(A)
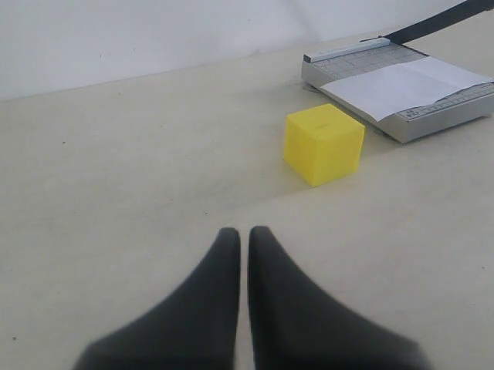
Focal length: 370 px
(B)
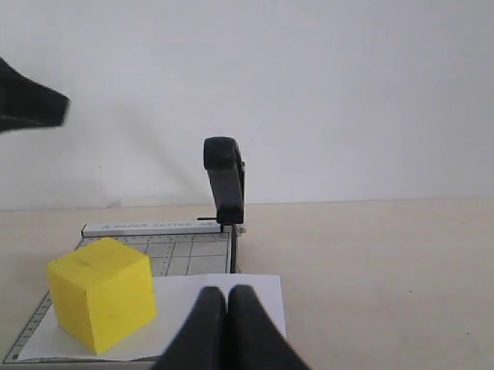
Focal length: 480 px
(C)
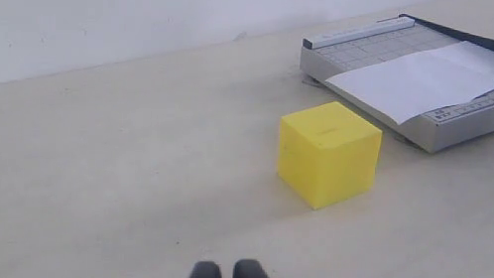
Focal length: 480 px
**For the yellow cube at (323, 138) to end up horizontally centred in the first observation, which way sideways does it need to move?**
left

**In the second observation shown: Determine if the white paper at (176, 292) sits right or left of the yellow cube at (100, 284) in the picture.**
right

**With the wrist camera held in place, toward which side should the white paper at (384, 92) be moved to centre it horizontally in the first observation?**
left

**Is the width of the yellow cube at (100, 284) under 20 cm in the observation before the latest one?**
yes

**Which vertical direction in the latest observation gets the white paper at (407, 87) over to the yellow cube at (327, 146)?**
down

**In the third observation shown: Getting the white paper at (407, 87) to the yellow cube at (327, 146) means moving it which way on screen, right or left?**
left

